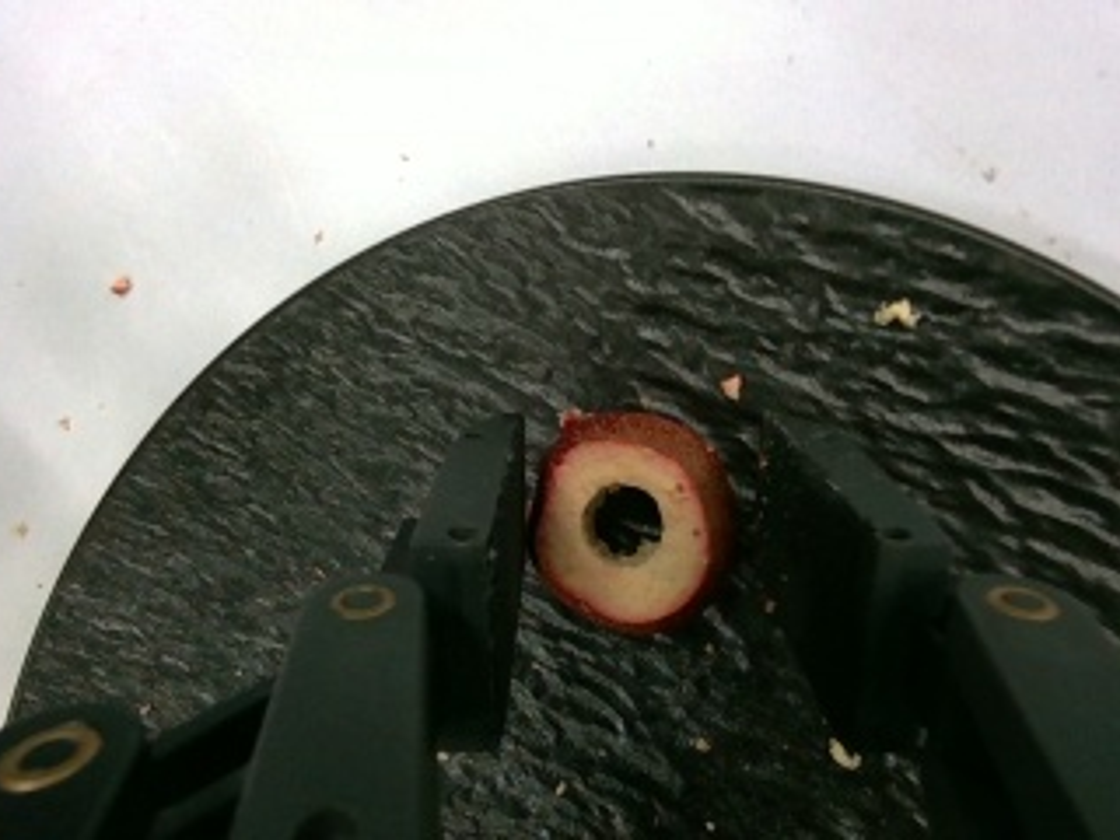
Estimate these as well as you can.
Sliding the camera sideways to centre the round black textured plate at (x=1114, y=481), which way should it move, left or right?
right
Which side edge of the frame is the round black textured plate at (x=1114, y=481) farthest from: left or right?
left
